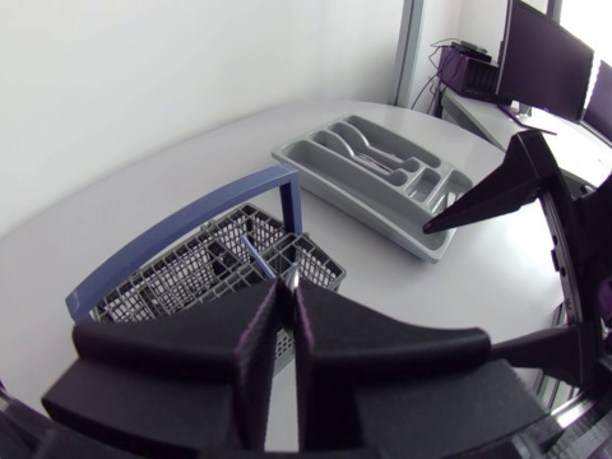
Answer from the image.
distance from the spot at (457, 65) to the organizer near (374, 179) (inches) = 40.1
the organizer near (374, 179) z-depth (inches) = 19.9
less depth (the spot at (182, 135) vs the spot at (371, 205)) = spot at (371, 205)
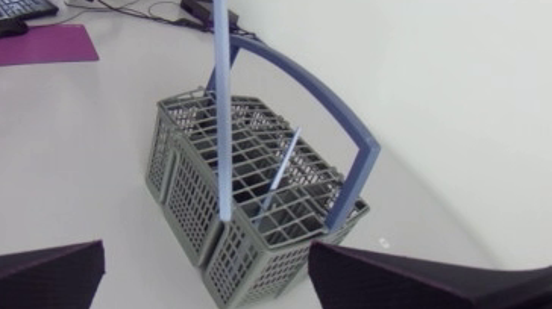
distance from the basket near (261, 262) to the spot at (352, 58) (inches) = 28.2
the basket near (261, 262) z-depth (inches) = 10.4
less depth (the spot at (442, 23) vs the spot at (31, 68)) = spot at (31, 68)
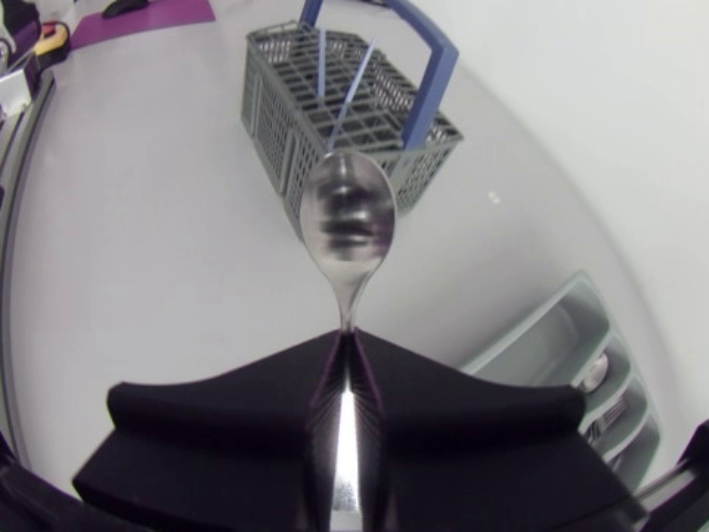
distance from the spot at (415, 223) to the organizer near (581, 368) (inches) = 9.7
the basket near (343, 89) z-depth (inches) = 10.5
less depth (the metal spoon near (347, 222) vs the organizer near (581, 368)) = metal spoon
